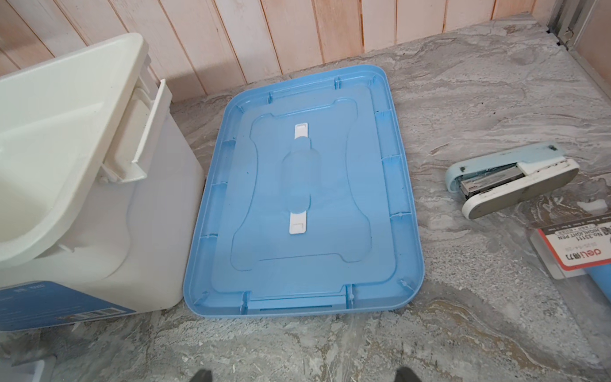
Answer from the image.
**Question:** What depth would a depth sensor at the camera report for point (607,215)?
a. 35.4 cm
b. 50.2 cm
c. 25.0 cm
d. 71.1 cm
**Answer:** c

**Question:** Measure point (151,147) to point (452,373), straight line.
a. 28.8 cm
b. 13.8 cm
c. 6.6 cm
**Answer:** a

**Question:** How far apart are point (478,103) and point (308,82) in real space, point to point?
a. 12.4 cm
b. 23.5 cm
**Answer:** b

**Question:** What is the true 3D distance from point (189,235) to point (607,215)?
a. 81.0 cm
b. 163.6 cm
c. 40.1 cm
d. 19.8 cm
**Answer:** c

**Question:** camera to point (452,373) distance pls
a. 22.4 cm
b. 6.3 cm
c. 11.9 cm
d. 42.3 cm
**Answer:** a

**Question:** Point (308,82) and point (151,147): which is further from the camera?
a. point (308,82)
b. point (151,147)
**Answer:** a

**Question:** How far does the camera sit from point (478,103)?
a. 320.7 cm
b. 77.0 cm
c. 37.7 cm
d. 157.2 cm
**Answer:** c

